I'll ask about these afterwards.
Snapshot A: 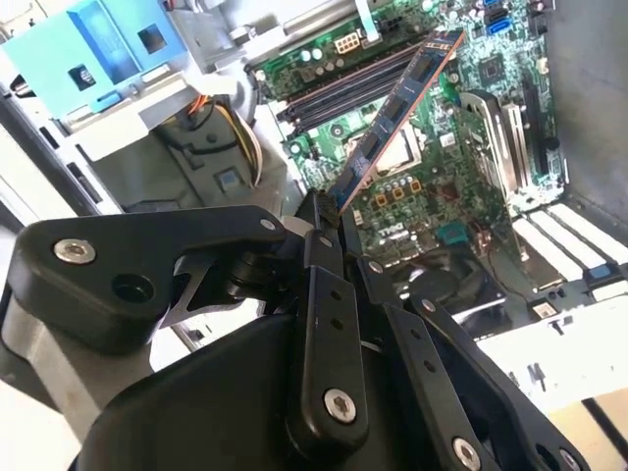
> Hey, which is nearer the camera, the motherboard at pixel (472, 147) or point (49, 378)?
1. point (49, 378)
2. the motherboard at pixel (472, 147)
1. point (49, 378)
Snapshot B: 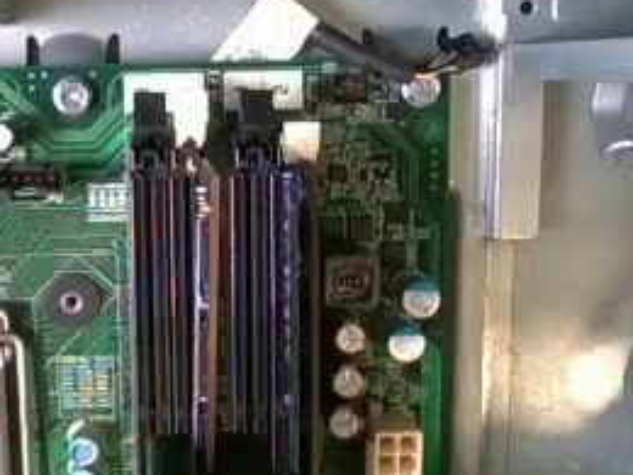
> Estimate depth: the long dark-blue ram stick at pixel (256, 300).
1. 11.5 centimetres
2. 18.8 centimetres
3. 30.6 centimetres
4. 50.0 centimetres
2. 18.8 centimetres
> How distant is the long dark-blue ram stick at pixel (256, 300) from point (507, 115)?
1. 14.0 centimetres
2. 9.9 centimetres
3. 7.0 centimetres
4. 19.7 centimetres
3. 7.0 centimetres
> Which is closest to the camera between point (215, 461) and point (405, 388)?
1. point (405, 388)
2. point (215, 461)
2. point (215, 461)
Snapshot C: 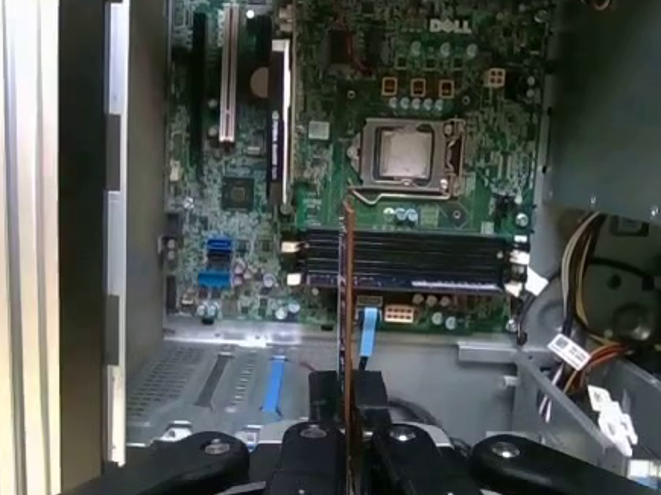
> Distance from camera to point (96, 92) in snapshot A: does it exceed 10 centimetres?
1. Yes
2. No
1. Yes
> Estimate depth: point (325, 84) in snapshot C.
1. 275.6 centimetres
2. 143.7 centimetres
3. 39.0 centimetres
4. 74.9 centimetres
3. 39.0 centimetres
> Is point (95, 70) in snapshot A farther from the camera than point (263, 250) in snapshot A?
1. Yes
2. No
1. Yes
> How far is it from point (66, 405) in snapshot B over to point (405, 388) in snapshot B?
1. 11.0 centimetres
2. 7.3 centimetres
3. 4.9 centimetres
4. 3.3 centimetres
2. 7.3 centimetres
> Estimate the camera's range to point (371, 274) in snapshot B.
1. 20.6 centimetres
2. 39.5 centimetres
1. 20.6 centimetres
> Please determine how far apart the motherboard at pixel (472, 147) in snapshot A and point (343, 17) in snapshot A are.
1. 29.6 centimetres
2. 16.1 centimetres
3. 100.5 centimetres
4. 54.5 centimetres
2. 16.1 centimetres
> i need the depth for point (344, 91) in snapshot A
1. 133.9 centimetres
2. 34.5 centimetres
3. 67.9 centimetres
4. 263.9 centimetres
2. 34.5 centimetres
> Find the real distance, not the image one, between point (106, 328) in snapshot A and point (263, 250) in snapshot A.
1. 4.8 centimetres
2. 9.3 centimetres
1. 4.8 centimetres
